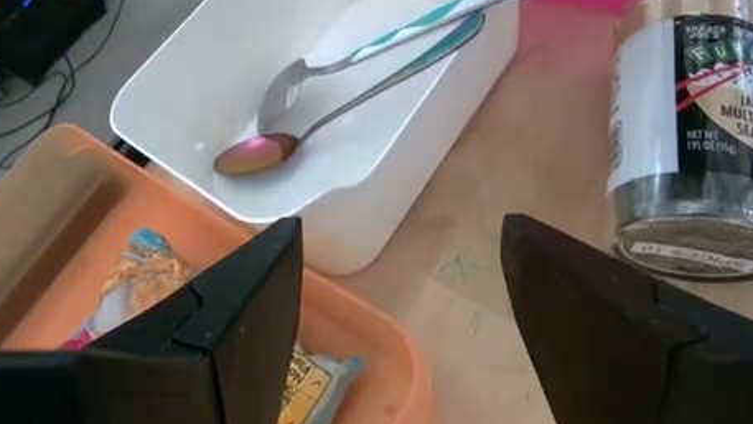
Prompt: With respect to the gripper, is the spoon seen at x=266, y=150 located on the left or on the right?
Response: left

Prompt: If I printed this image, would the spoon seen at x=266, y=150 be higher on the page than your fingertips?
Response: yes

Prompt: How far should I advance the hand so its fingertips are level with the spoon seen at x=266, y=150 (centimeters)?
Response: 18.0

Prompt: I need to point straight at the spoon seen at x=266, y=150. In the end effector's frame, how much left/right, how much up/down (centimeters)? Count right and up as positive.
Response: (-5.7, -5.2)

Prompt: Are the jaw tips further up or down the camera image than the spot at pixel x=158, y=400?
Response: up

